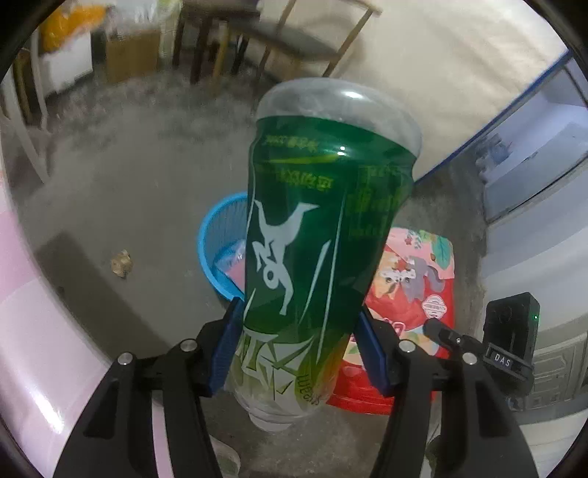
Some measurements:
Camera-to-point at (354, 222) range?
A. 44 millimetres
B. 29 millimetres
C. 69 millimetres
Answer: C
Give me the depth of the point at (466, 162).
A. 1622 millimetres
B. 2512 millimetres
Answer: B
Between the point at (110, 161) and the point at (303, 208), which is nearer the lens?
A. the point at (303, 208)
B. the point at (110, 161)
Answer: A
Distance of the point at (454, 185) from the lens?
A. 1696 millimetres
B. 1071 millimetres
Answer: A
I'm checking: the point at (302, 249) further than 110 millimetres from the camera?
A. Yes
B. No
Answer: B
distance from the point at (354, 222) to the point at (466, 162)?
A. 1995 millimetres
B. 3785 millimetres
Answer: B
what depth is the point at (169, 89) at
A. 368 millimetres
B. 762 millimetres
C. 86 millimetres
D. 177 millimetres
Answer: B
